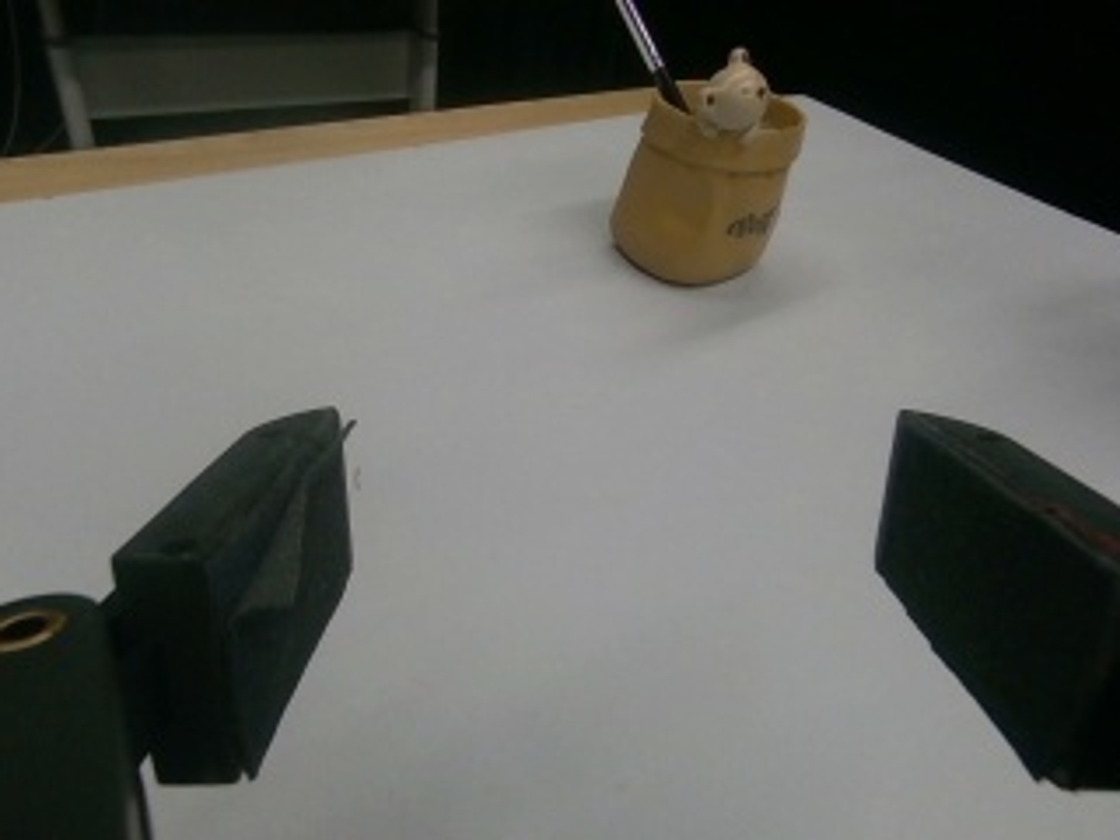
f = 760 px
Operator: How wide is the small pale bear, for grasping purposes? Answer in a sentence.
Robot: I'd estimate 2.7 cm.
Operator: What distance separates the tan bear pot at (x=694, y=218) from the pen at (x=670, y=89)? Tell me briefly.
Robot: Just about 6.1 cm.
